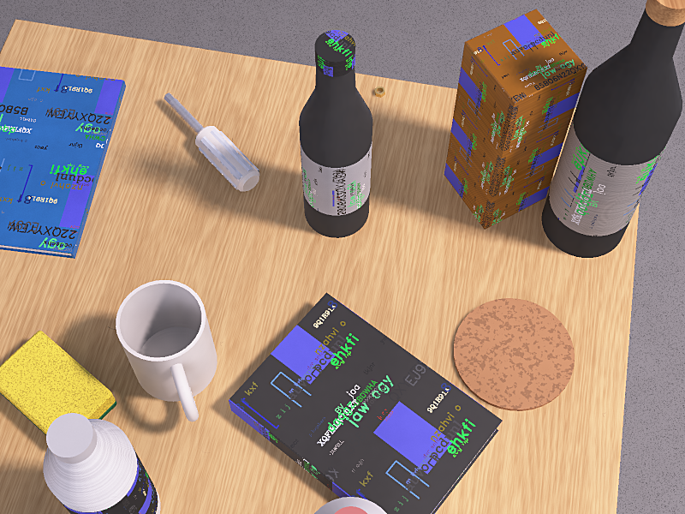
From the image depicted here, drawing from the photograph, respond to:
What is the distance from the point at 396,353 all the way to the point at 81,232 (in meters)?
0.312

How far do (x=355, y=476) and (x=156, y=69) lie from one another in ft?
1.537

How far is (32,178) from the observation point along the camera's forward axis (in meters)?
0.968

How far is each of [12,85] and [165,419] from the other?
0.384m

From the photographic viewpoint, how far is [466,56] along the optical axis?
0.824m

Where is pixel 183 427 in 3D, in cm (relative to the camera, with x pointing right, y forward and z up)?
(-13.2, 86.2, -14.2)

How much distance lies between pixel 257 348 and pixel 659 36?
414mm

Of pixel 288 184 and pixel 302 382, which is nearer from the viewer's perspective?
pixel 302 382

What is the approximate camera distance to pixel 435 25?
6.468 feet

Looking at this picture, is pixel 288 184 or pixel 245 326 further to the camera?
pixel 288 184

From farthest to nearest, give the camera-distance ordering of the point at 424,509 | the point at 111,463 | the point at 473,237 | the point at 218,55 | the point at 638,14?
the point at 638,14 > the point at 218,55 > the point at 473,237 > the point at 424,509 > the point at 111,463

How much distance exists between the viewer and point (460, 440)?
2.726 feet

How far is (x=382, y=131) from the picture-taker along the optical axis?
1.006 m

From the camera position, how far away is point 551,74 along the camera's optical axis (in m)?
0.798

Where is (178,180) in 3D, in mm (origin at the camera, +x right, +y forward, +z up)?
(-154, 979, 72)

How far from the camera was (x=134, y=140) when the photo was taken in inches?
39.41

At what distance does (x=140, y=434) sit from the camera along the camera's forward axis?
85.9cm
